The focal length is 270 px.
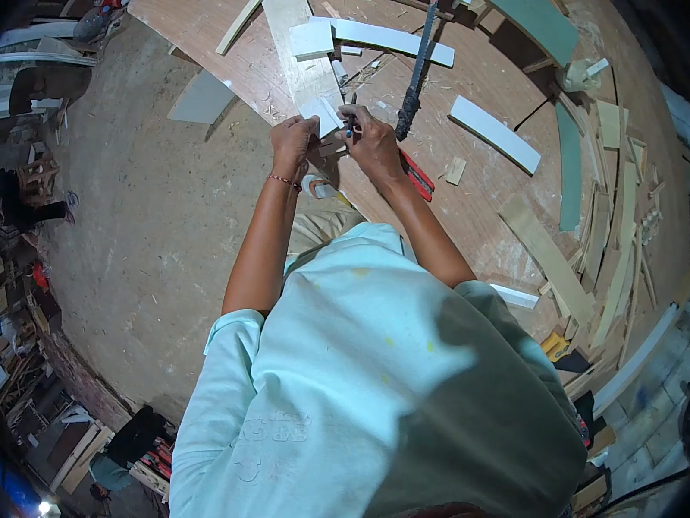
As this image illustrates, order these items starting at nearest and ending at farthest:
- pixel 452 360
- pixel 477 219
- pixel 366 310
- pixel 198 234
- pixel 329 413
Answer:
pixel 329 413, pixel 452 360, pixel 366 310, pixel 477 219, pixel 198 234

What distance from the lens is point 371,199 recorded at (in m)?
0.46

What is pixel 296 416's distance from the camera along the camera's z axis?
0.17m

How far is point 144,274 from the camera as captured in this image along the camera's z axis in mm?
1527

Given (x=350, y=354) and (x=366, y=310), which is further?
(x=366, y=310)

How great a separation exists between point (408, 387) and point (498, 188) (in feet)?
1.36

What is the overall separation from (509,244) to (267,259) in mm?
457

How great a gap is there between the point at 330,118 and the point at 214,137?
1090 millimetres

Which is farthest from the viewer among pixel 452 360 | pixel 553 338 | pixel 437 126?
pixel 553 338

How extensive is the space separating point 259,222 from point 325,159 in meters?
0.19

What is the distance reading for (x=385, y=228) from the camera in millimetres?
449

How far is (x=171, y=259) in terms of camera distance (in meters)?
1.41

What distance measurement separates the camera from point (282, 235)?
12.75 inches

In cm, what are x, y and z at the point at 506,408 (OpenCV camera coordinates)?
(12.3, 11.1, 14.9)

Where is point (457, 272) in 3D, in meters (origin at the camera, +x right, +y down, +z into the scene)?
(0.150, 0.017, 0.331)

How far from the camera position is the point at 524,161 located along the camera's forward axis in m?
0.39

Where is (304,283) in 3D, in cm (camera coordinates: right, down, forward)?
(-4.4, 2.7, 29.2)

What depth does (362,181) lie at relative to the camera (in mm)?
453

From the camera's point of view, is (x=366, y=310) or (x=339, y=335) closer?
(x=339, y=335)

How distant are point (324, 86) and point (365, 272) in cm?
31.8

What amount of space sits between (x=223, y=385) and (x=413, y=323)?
180mm

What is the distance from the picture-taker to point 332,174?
446 mm

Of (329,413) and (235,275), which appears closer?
(329,413)
